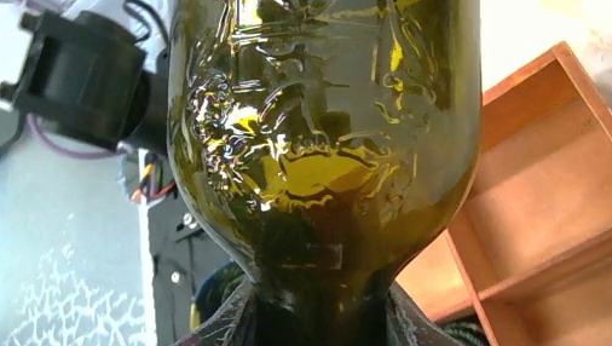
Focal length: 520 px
Question: depth of the wine bottle located at column 324, row 103
Answer: 96 mm.

Question: depth of the spot at pixel column 573, row 240
Answer: 249 mm.

Question: depth of the spot at pixel column 253, row 35
Answer: 101 mm.

Question: depth of the spot at pixel column 606, row 345
Answer: 227 mm.

Question: depth of the spot at pixel column 30, row 176
Answer: 670 mm.

Question: depth of the spot at pixel column 431, row 74
Answer: 102 mm.

